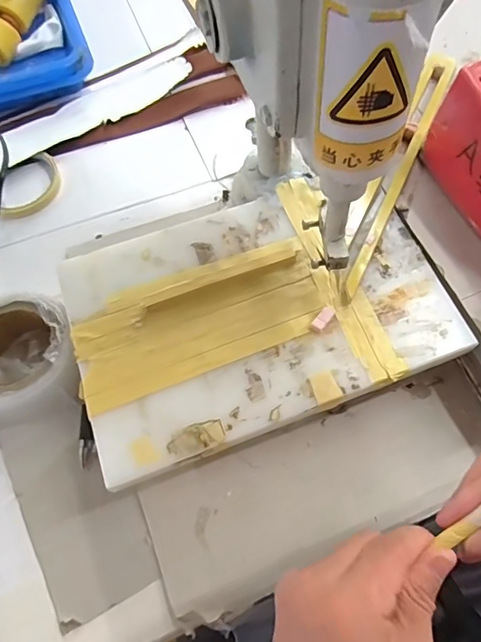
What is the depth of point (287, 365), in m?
0.39
